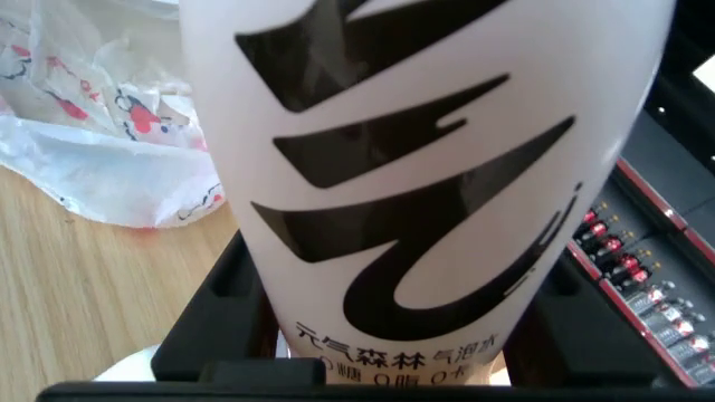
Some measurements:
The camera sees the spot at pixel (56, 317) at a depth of 160 millimeters.
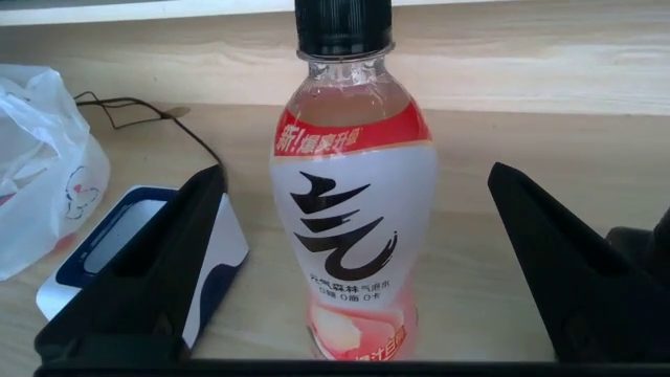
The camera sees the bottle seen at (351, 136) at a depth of 108 millimeters.
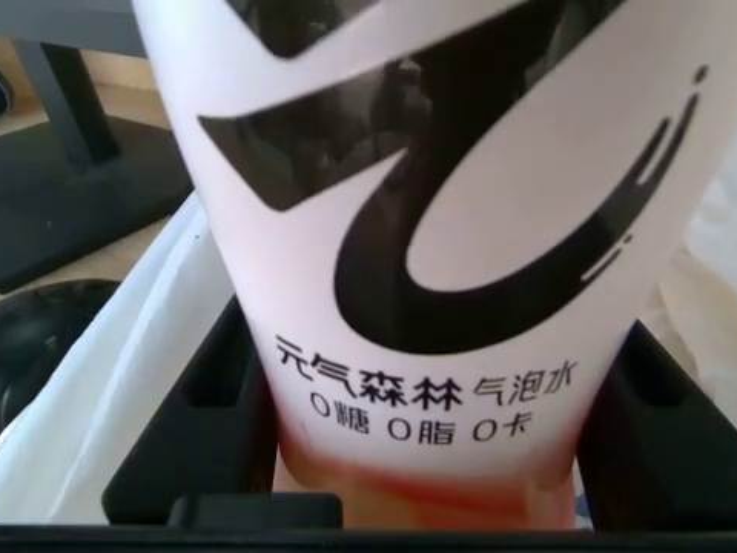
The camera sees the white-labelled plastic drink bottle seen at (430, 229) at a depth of 49 millimeters.
